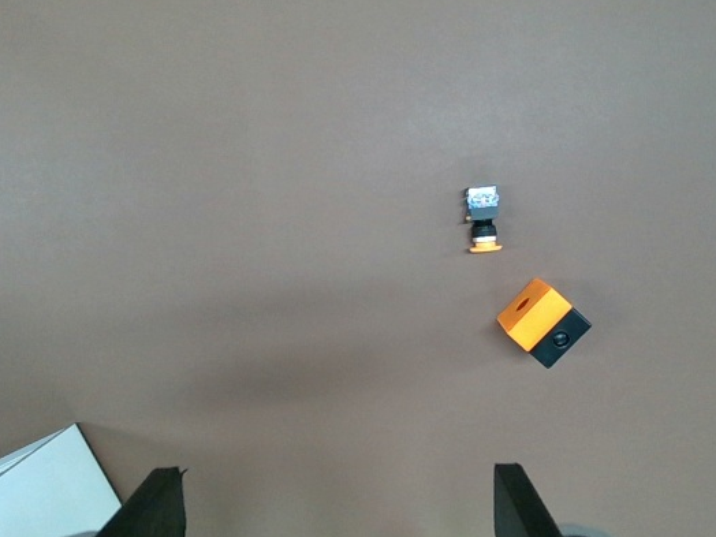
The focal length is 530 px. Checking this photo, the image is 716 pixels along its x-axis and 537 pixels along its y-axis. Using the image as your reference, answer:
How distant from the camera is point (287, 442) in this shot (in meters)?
0.71

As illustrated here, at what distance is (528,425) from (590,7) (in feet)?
1.68

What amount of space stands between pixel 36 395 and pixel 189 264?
29.4 centimetres

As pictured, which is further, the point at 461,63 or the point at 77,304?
the point at 77,304

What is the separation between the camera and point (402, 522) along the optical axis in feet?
2.35

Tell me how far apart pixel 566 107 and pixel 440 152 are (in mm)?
155

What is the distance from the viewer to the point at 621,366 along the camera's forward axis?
0.66 metres

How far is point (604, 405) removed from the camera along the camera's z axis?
66.6 centimetres

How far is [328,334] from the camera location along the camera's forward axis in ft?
2.25

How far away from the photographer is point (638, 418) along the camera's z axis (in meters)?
0.67

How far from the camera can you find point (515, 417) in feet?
2.23

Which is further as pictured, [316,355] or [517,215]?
[316,355]

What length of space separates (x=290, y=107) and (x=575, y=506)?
2.096 ft

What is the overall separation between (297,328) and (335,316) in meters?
0.05

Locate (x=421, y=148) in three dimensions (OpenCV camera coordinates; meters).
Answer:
(0.077, -0.145, 0.639)

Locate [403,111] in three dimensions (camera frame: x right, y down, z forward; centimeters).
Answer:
(5.5, -18.7, 63.4)

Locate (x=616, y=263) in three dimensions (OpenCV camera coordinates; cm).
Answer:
(31.8, -0.7, 63.7)

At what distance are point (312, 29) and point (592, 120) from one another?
0.35 metres

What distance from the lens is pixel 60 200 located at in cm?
68.8

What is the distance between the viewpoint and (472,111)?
0.63 m
